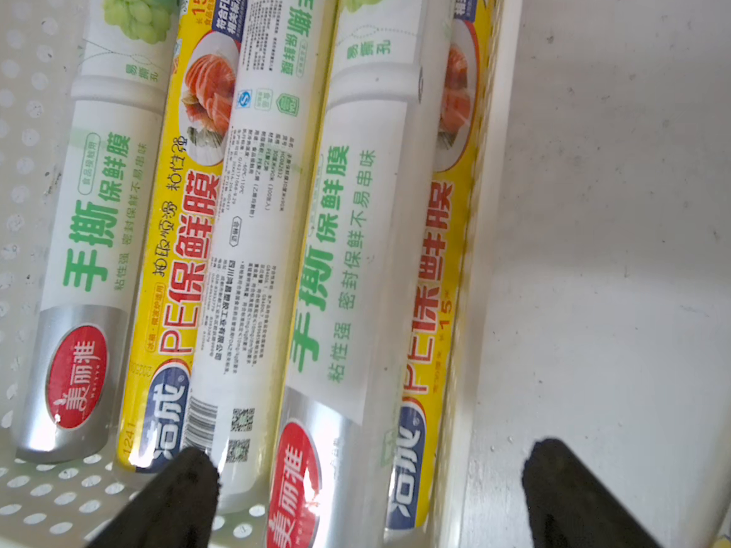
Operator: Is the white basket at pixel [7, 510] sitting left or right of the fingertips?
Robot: It's left for the white basket at pixel [7, 510].
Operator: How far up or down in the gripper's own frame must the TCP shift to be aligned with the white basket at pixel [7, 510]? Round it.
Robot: Move 0.11 metres down.
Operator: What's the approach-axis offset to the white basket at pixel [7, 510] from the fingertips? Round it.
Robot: Estimated 0.06 metres.
